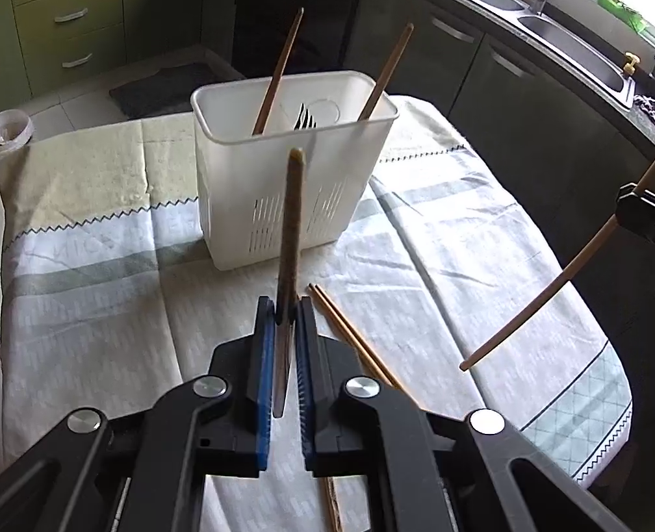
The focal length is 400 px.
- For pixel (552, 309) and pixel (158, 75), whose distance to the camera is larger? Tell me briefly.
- It's pixel (158, 75).
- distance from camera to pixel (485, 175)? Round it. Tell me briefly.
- Looks like 20 inches.
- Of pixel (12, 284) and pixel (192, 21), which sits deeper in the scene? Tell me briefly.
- Pixel (192, 21), it's more distant.
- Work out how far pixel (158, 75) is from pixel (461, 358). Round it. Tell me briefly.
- Around 70 inches, point to point.
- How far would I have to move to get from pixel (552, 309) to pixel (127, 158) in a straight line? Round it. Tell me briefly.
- approx 20 inches
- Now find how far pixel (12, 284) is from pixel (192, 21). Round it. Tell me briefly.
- roughly 68 inches
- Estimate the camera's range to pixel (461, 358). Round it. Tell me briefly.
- It's 14 inches away.
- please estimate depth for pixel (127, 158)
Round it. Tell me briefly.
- It's roughly 15 inches from the lens.
